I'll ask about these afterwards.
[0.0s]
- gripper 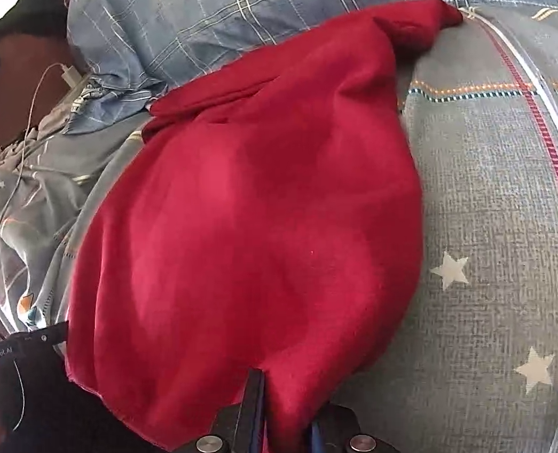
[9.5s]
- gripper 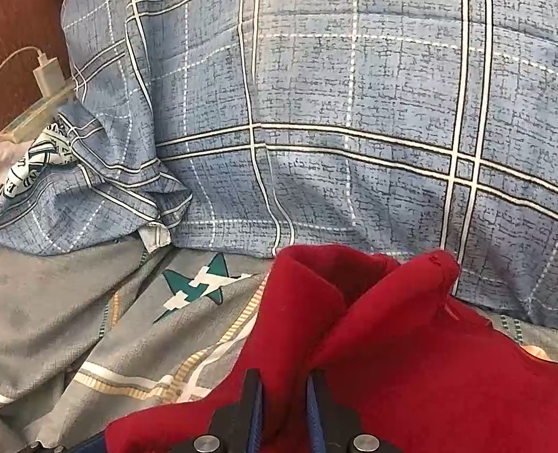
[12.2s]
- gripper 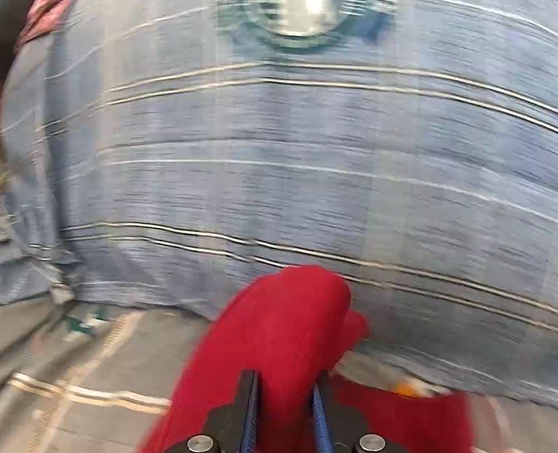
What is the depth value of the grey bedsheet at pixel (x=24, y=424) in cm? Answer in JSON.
{"answer_cm": 22}
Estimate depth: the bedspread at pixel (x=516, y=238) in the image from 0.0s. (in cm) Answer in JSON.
{"answer_cm": 12}
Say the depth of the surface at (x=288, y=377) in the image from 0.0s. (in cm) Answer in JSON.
{"answer_cm": 10}
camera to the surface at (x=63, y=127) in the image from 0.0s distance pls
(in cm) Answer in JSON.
{"answer_cm": 55}
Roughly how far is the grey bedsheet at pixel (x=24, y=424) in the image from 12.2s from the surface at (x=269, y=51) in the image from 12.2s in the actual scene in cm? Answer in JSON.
{"answer_cm": 43}
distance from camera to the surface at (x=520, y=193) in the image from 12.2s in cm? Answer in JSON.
{"answer_cm": 21}
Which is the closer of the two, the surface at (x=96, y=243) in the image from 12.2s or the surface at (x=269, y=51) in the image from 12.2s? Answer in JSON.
{"answer": "surface at (x=269, y=51) in the image from 12.2s"}
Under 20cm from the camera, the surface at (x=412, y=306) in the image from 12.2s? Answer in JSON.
{"answer": false}
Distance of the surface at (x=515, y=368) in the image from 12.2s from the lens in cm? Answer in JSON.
{"answer_cm": 22}
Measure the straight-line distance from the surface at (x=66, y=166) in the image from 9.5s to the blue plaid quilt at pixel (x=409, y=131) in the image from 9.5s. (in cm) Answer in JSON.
{"answer_cm": 32}
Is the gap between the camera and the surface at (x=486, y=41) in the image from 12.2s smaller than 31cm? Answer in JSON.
{"answer": true}
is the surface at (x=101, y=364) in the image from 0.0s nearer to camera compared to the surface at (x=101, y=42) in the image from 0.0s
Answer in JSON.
{"answer": true}
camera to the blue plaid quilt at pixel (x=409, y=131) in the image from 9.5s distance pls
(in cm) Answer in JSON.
{"answer_cm": 21}
